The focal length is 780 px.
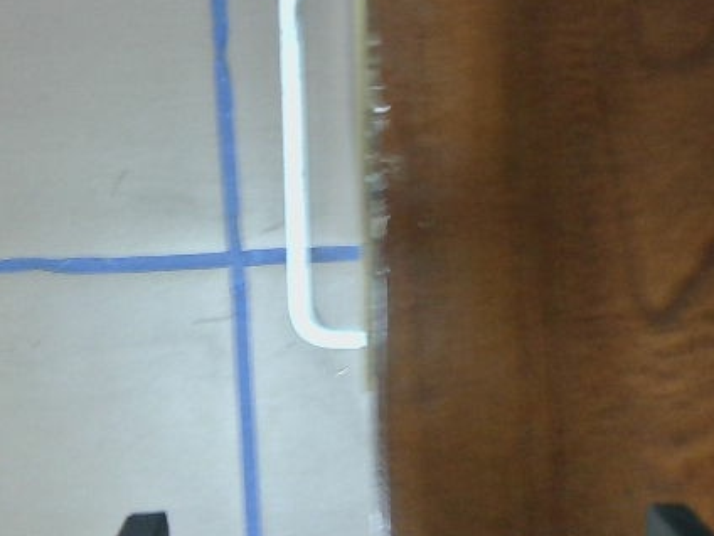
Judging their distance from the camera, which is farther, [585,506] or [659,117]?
[585,506]

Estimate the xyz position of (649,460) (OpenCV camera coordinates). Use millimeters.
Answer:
(119, 79, 323)

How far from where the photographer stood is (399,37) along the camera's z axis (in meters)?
0.304

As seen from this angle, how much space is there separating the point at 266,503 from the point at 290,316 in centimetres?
12.2

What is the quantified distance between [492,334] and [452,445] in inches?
2.00

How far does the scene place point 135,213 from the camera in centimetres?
45.4

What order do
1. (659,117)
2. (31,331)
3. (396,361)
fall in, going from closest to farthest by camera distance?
(659,117), (396,361), (31,331)

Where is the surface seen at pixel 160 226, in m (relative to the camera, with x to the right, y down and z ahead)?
(-0.115, -0.024, 0.456)

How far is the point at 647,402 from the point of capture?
0.319 metres

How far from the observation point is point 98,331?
46.7 centimetres

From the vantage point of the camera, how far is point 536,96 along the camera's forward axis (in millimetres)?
304

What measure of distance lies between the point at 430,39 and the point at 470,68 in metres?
0.019

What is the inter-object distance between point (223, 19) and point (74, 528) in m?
0.325

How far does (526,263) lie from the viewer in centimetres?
31.5

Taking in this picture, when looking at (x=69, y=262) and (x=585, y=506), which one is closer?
(x=585, y=506)

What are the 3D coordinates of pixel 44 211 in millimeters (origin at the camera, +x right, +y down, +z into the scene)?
(-182, -33, 452)

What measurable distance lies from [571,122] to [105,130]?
268mm

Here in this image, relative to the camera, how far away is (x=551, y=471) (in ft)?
1.076

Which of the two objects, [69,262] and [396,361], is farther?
[69,262]

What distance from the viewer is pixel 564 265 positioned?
31.4cm

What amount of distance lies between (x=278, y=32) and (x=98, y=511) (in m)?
0.313

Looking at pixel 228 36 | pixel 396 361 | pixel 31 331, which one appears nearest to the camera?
pixel 396 361

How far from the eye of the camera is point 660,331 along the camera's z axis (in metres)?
0.313
